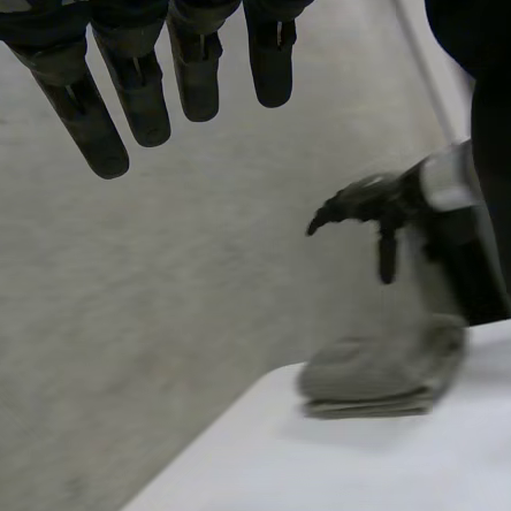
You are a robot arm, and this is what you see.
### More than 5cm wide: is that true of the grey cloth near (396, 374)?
yes

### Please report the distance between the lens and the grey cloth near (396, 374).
That's 522mm.

